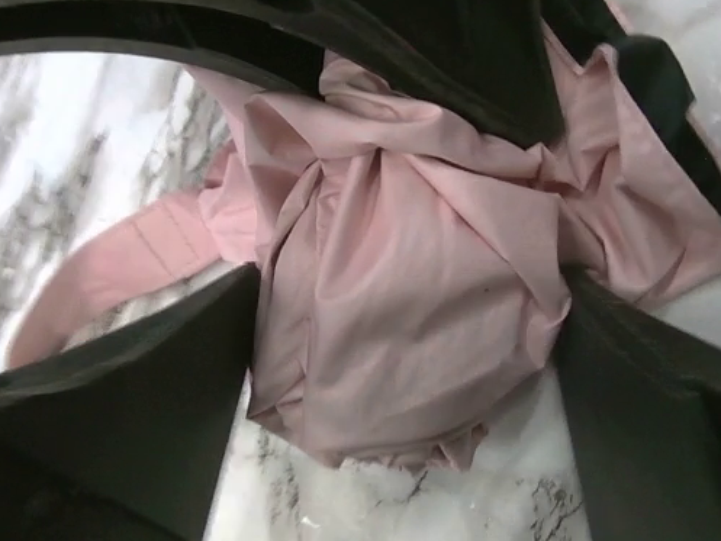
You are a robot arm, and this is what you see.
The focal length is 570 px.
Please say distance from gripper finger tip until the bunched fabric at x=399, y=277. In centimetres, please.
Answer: 3.8 centimetres.
